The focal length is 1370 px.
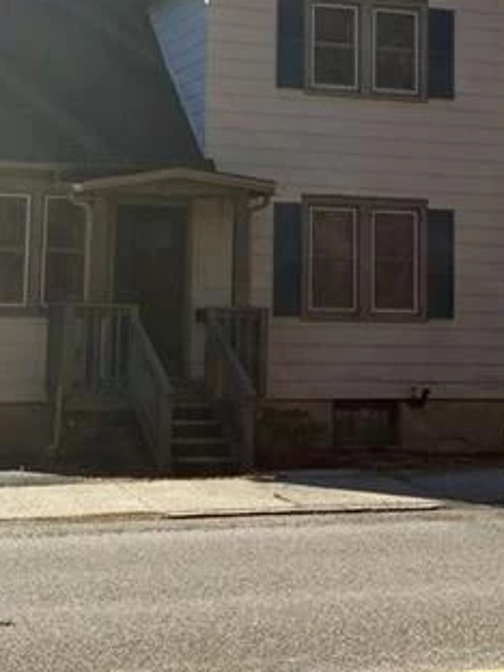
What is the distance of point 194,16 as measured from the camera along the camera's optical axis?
17876mm

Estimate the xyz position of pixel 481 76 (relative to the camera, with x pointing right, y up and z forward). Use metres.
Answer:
(3.18, 3.58, 18.67)

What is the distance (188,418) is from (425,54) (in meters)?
6.06

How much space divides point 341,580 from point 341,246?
9.89m

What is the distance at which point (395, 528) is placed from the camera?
1088 centimetres

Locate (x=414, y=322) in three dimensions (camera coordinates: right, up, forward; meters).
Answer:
(2.17, 0.20, 18.41)

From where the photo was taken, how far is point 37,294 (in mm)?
16856

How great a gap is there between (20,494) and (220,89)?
708 cm

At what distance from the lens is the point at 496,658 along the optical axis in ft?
22.3

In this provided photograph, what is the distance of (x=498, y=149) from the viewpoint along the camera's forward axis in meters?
18.8

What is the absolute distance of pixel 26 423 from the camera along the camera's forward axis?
54.9ft

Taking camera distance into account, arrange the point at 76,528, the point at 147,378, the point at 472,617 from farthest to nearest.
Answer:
the point at 147,378, the point at 76,528, the point at 472,617

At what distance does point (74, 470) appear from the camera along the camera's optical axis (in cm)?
1545

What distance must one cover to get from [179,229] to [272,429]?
281 centimetres

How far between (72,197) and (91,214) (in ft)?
1.34

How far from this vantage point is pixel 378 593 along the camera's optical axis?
27.1 ft

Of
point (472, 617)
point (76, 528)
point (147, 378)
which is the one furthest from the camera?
point (147, 378)

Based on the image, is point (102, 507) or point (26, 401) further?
point (26, 401)

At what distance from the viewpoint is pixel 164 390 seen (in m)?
15.3

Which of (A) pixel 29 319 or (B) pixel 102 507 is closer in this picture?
(B) pixel 102 507

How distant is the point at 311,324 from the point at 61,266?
3.34 metres

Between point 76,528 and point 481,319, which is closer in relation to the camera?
point 76,528

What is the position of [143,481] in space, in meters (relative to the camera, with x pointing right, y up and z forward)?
(-1.06, -1.40, 13.60)
